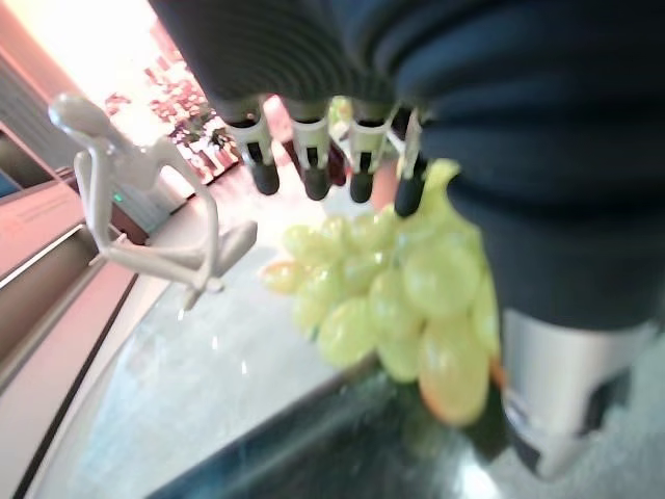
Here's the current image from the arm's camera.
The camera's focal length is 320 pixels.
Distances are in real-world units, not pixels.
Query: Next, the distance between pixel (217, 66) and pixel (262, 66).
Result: I get 0.010 m.
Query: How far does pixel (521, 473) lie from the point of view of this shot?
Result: Pixel (521, 473) sits about 0.111 m away.
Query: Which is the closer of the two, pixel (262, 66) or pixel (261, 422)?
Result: Pixel (262, 66) is closer to the camera.
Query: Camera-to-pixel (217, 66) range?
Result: The depth is 0.075 m.
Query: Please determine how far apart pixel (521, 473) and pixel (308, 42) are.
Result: Around 0.142 m, point to point.
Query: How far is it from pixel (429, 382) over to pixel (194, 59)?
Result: approx 0.131 m
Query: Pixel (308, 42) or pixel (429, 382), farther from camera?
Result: Pixel (429, 382) is the farther one.
